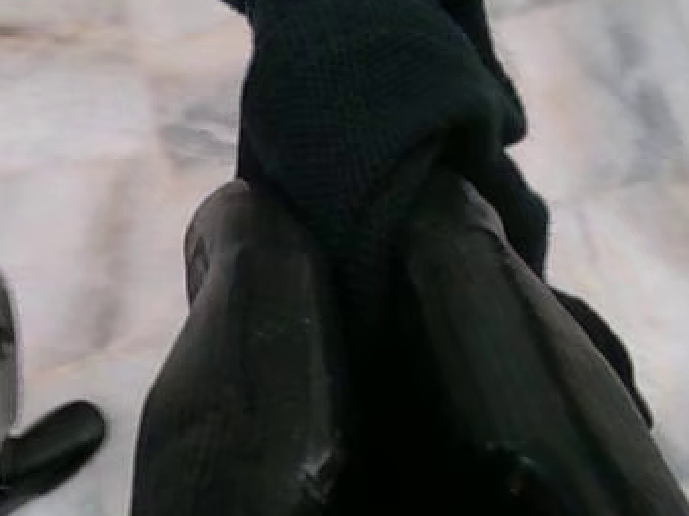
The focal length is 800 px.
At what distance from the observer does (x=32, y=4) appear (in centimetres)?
99.7

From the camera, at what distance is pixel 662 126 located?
3.006 ft

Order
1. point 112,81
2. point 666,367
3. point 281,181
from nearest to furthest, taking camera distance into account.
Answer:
point 281,181 → point 666,367 → point 112,81

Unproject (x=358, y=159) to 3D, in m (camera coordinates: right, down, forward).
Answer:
(0.001, -0.009, 0.075)

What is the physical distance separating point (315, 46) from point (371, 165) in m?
0.014

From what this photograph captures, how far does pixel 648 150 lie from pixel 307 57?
2.942 ft

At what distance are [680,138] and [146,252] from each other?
0.600 meters

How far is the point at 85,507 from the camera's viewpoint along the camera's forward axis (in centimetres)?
73.0

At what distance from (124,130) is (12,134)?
0.455ft

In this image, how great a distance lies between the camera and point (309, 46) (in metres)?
0.078

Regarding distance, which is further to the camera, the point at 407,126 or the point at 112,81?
the point at 112,81

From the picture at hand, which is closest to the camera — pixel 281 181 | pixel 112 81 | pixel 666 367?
pixel 281 181

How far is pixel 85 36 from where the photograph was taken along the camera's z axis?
0.972 m

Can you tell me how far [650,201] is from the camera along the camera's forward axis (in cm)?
88.1

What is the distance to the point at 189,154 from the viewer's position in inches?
35.41

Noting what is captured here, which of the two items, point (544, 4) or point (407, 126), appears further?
point (544, 4)

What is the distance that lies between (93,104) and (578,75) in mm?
573

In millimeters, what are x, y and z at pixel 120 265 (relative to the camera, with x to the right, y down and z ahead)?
(-246, 9, 838)

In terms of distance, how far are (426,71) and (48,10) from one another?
1.044 meters

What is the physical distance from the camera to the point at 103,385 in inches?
30.54

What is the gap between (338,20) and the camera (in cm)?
8.1

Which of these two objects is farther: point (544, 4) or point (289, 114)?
point (544, 4)

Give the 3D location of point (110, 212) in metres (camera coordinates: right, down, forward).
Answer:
(-0.265, -0.051, 0.865)
